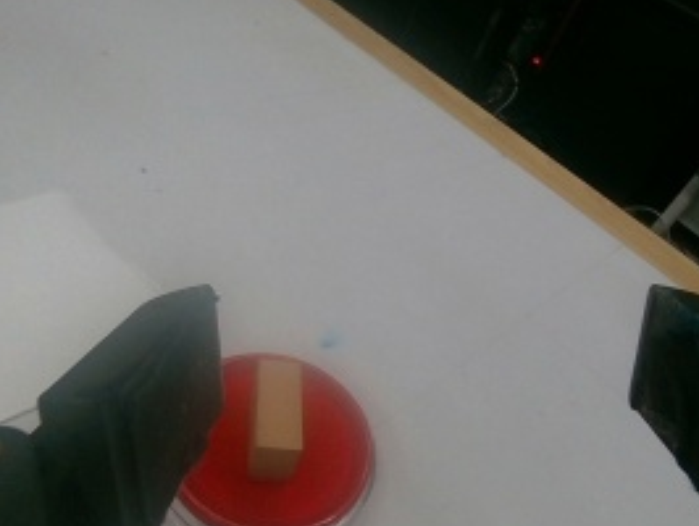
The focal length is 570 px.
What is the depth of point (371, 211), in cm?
35.1
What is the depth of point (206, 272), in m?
0.271
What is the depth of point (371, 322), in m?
0.284
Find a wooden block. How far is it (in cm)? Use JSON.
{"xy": [277, 401], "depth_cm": 19.0}
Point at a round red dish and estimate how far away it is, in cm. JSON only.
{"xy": [266, 519], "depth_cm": 18.4}
